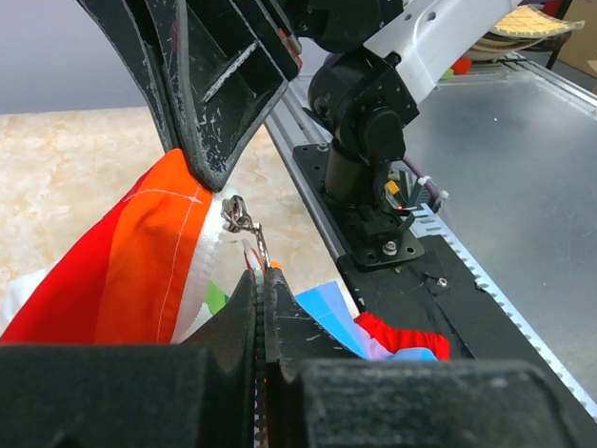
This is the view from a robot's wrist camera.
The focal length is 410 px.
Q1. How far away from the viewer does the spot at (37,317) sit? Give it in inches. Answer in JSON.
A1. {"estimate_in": 4.8}

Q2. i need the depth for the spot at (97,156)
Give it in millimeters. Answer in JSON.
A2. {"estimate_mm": 458}

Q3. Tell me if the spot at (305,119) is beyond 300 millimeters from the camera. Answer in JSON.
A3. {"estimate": true}

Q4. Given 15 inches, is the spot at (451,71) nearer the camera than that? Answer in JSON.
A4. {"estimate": false}

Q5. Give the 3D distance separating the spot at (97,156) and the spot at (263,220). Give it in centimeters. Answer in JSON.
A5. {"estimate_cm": 21.6}

